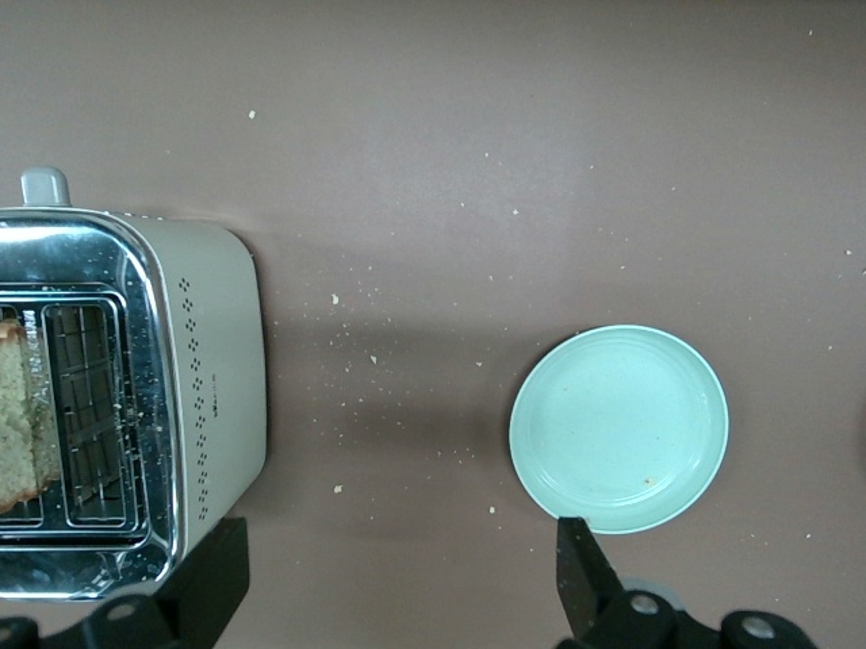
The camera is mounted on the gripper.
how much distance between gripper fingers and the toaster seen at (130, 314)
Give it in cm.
The toaster seen at (130, 314) is 22.8 centimetres away.
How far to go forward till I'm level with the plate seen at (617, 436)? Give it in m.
0.325 metres forward.
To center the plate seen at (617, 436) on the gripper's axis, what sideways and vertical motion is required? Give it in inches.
You'd move 7.1 inches to the right and 2.6 inches down.
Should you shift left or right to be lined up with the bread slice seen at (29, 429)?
Left, no doubt.
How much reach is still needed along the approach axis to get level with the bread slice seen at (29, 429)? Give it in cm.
14.6 centimetres along the approach axis.
